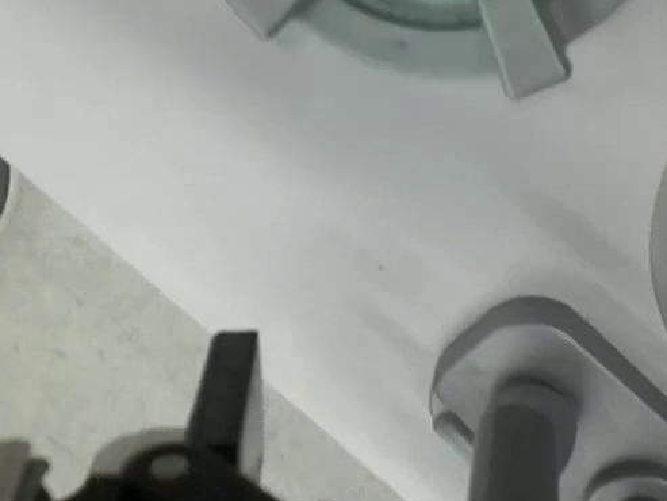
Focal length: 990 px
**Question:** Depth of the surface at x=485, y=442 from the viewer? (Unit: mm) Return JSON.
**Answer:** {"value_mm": 315}

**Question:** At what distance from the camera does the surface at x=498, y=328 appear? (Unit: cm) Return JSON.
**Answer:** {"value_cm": 33.4}

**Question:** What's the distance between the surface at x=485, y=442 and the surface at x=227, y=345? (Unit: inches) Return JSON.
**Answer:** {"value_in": 7.2}

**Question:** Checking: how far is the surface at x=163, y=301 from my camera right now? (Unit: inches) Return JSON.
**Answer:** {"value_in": 46.5}

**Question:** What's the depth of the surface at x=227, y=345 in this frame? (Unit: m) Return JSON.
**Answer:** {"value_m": 0.149}

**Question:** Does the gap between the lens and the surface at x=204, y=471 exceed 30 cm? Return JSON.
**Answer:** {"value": false}

